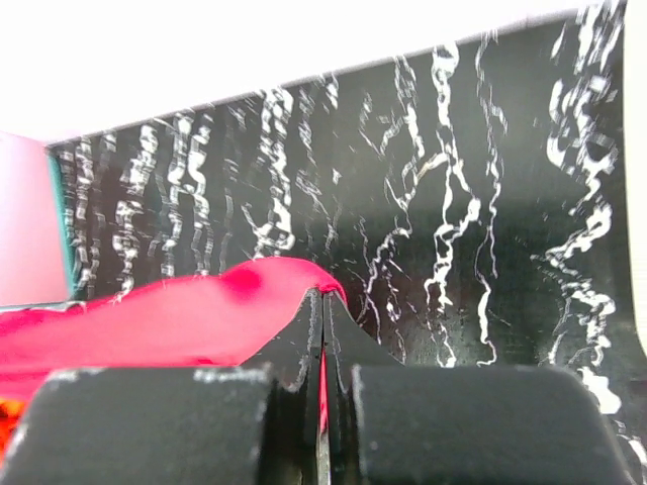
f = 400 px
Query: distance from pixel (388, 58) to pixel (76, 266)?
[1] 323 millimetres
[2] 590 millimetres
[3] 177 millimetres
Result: [2]
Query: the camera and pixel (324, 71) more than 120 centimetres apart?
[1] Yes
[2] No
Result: [2]
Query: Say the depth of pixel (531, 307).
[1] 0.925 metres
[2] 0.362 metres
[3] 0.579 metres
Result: [2]
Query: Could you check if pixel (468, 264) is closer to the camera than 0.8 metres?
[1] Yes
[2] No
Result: [1]
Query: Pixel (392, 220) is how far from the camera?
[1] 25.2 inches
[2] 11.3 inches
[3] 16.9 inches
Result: [3]
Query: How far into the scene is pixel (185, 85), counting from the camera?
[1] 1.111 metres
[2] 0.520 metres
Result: [2]
